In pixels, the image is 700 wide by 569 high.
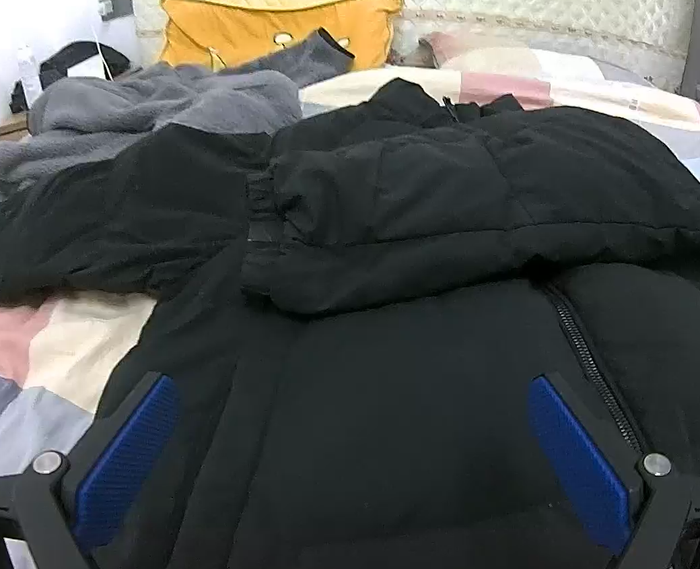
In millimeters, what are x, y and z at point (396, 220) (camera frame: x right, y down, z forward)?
(29, -40, 257)

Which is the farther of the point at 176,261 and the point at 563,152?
the point at 176,261

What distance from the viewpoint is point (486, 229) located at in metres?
0.248

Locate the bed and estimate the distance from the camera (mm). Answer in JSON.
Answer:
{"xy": [20, 351], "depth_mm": 268}

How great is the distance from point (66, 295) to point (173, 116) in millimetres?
284

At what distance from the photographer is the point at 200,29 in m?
0.841

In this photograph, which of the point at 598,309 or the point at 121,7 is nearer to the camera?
the point at 598,309

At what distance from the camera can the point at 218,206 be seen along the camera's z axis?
35.2cm

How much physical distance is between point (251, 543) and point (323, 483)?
0.042m

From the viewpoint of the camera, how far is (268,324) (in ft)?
0.838

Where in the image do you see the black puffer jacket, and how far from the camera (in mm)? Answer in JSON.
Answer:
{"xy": [424, 419], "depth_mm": 180}

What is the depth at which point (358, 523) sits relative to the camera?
0.146 m

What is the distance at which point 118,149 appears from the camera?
0.491 meters

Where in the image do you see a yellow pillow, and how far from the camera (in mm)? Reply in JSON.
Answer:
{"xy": [276, 21], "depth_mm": 835}

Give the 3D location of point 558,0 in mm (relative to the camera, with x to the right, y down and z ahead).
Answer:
(567, -752, 810)

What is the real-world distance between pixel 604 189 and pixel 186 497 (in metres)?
0.317

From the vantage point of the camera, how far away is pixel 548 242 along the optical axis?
0.239 meters

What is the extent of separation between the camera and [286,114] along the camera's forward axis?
0.501 metres

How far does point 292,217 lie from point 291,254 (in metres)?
0.025

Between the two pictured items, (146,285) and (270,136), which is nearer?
(146,285)
